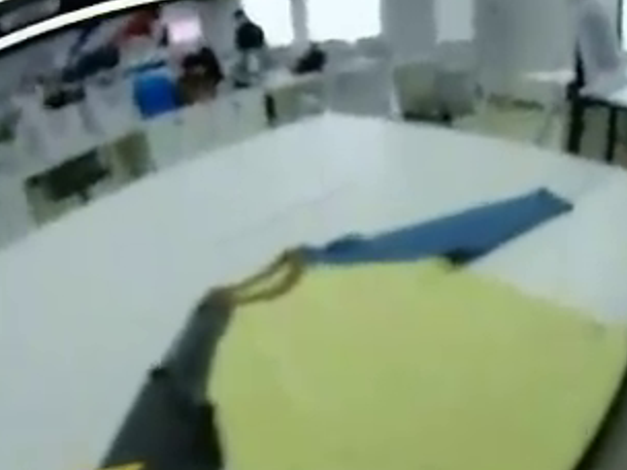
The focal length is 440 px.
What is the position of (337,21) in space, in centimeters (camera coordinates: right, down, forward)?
(19.5, -294.9, 556.0)

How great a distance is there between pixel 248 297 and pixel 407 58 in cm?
369.4

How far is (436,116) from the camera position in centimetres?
364.1

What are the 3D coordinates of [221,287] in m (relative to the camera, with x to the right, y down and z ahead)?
(-0.121, 0.065, 0.562)

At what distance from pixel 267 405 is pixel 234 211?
49.5cm

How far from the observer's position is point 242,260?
2.078ft

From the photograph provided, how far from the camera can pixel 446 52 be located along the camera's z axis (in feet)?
11.91

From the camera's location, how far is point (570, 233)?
0.56 meters

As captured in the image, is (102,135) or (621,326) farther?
(102,135)

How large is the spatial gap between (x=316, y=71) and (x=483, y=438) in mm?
3152

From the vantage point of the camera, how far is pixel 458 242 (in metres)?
0.58

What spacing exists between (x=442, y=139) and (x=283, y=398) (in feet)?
2.83

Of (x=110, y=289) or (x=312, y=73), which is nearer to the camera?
(x=110, y=289)

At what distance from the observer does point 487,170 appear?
0.82 metres

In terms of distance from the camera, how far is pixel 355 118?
1386mm

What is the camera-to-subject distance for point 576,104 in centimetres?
96.6

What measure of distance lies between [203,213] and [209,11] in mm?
6209

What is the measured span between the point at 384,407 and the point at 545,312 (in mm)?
210

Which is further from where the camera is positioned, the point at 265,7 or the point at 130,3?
the point at 265,7

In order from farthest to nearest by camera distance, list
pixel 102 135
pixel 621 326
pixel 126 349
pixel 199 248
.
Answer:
1. pixel 102 135
2. pixel 199 248
3. pixel 126 349
4. pixel 621 326

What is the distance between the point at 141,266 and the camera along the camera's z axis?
26.71 inches

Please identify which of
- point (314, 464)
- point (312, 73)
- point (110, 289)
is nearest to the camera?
point (314, 464)

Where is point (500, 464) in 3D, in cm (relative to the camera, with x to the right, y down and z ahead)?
(13.3, 17.0, 27.0)
